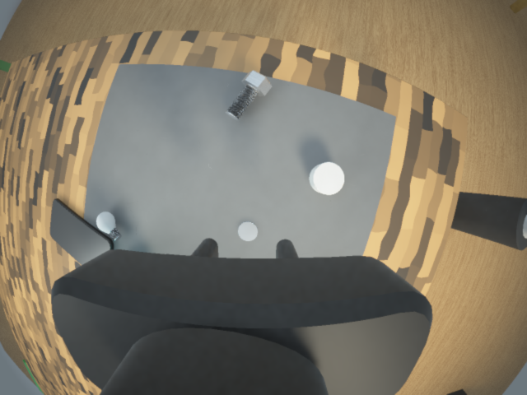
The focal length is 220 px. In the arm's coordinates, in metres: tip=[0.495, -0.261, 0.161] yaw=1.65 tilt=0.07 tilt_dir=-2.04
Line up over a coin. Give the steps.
Coin: at (248, 231)
Going straight down, the gripper lands at: (255, 231)
Gap right in the picture ~ -0.007 m
Gap up in the picture ~ 0.000 m
Picture right, in the arm's axes = (cos(yaw), sin(yaw)) = (cos(1.65), sin(1.65)) = (-0.079, 0.997)
Picture up, in the arm's axes = (-sin(yaw), cos(yaw)) = (-0.997, -0.079)
Move = gap right * picture right + gap up * picture up = -0.007 * (-0.079, 0.997) + 0.000 * (-0.997, -0.079) = (0.001, -0.007) m
Goal = tip + move = (0.495, -0.261) + (0.001, -0.007) = (0.496, -0.268) m
Distance to move = sqrt(0.001**2 + (-0.007)**2) = 0.007 m
Lined up before moving (within 0.02 m)? 0.007 < 0.02, so yes
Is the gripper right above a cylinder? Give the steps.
Cylinder: at (327, 178)
Going straight down, the gripper lands at: (255, 231)
Gap right in the picture ~ 0.066 m
Gap up in the picture ~ 0.055 m
Picture right, in the arm's axes = (cos(yaw), sin(yaw)) = (cos(1.65), sin(1.65)) = (-0.079, 0.997)
Picture up, in the arm's axes = (-sin(yaw), cos(yaw)) = (-0.997, -0.079)
Move = gap right * picture right + gap up * picture up = 0.066 * (-0.079, 0.997) + 0.055 * (-0.997, -0.079) = (-0.060, 0.061) m
Goal = tip + move = (0.495, -0.261) + (-0.060, 0.061) = (0.435, -0.200) m
Distance to move = sqrt((-0.060)**2 + 0.061**2) = 0.086 m
Lined up (within 0.02 m)? 0.086 >= 0.02, so no
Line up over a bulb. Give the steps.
Bulb: at (108, 225)
Going straight down, the gripper lands at: (255, 231)
Gap right in the picture ~ -0.170 m
Gap up in the picture ~ 0.000 m
Picture right, in the arm's axes = (cos(yaw), sin(yaw)) = (cos(1.65), sin(1.65)) = (-0.079, 0.997)
Picture up, in the arm's axes = (-sin(yaw), cos(yaw)) = (-0.997, -0.079)
Move = gap right * picture right + gap up * picture up = -0.170 * (-0.079, 0.997) + 0.000 * (-0.997, -0.079) = (0.013, -0.169) m
Goal = tip + move = (0.495, -0.261) + (0.013, -0.169) = (0.508, -0.430) m
Distance to move = sqrt(0.013**2 + (-0.169)**2) = 0.169 m
Lined up before moving (within 0.02 m)? 0.169 >= 0.02, so no
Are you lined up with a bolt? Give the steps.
Bolt: at (249, 93)
Going straight down, the gripper lands at: (255, 231)
Gap right in the picture ~ -0.006 m
Gap up in the picture ~ 0.135 m
Picture right, in the arm's axes = (cos(yaw), sin(yaw)) = (cos(1.65), sin(1.65)) = (-0.079, 0.997)
Picture up, in the arm's axes = (-sin(yaw), cos(yaw)) = (-0.997, -0.079)
Move = gap right * picture right + gap up * picture up = -0.006 * (-0.079, 0.997) + 0.135 * (-0.997, -0.079) = (-0.134, -0.017) m
Goal = tip + move = (0.495, -0.261) + (-0.134, -0.017) = (0.361, -0.278) m
Distance to move = sqrt((-0.134)**2 + (-0.017)**2) = 0.135 m
Lined up (within 0.02 m)? 0.135 >= 0.02, so no
